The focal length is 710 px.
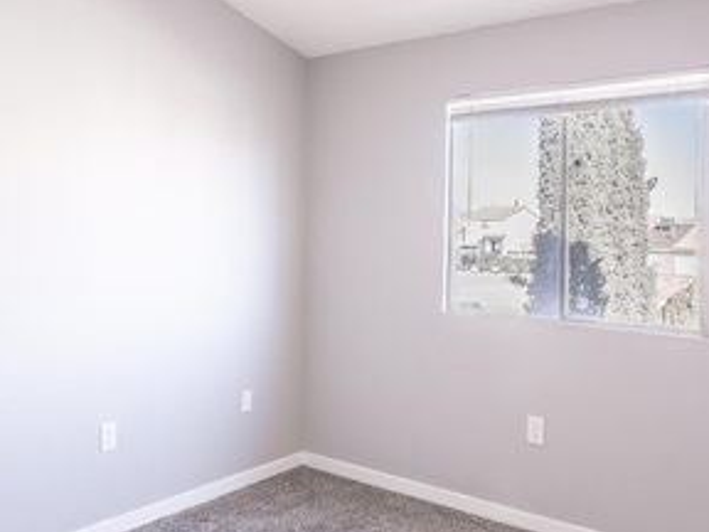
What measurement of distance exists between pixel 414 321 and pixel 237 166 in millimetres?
1157

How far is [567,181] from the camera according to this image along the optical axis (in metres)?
3.17

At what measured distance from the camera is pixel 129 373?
118 inches

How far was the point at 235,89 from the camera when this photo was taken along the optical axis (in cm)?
343

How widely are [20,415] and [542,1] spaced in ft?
8.67

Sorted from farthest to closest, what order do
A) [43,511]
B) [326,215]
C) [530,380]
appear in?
[326,215] > [530,380] > [43,511]

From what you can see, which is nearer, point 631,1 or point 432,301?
point 631,1

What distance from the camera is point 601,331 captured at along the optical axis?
3.02 metres

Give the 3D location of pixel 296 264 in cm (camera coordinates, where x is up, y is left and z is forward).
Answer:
(1, 33, 386)

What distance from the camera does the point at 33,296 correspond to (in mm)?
2622

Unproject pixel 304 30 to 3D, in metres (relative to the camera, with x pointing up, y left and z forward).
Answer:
(1.19, 0.26, 3.52)

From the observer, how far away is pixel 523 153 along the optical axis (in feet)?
10.7

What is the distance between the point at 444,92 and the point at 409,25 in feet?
1.15

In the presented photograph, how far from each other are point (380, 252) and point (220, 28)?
136cm

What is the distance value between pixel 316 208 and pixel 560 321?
4.62 ft

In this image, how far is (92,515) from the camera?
2870 millimetres

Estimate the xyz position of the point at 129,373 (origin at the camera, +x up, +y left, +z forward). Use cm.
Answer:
(-45, 97, 300)

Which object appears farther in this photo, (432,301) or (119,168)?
(432,301)

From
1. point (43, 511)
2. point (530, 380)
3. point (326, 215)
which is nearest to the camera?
point (43, 511)

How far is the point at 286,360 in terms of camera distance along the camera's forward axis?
3837 millimetres

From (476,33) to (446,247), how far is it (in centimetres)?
100

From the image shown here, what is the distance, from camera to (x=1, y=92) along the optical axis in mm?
2473
